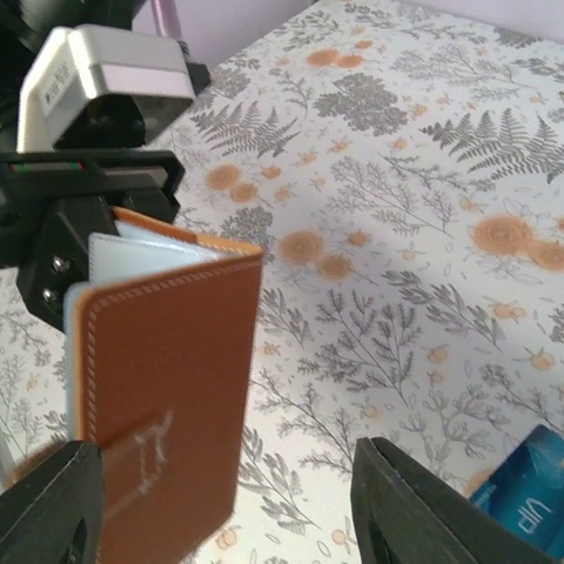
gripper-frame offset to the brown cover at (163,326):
Left: 1.8 centimeters / up: 0.8 centimeters / forward: 3.9 centimeters
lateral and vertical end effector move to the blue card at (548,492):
Right: 19.4 centimeters / down: 17.5 centimeters
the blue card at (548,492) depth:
30.7 centimeters
